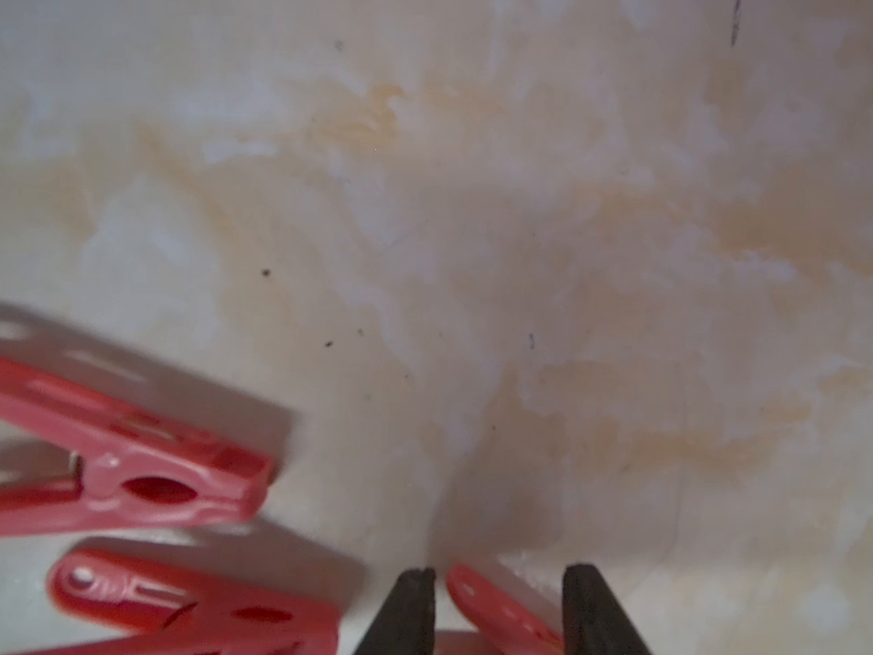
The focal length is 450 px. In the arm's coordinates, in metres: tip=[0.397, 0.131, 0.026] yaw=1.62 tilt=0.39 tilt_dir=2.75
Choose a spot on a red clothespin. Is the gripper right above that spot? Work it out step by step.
Red clothespin: at (500, 612)
Where the gripper would land: (501, 565)
Offset right in the picture ≈ -0.001 m
Offset up in the picture ≈ -0.006 m
Picture right, in the arm's axes = (cos(yaw), sin(yaw)) = (cos(1.62), sin(1.62)) = (-0.049, 0.999)
Picture up, in the arm's axes = (-sin(yaw), cos(yaw)) = (-0.999, -0.049)
Move = offset right · picture right + offset up · picture up = -0.001 · (-0.049, 0.999) + (-0.006) · (-0.999, -0.049) = (0.006, -0.001) m
New position = tip + move = (0.397, 0.131) + (0.006, -0.001) = (0.403, 0.130) m
Length of the move = √(0.006² + (-0.001)²) = 0.006 m
Lined up (within 0.02 m)? 0.006 < 0.02, so yes
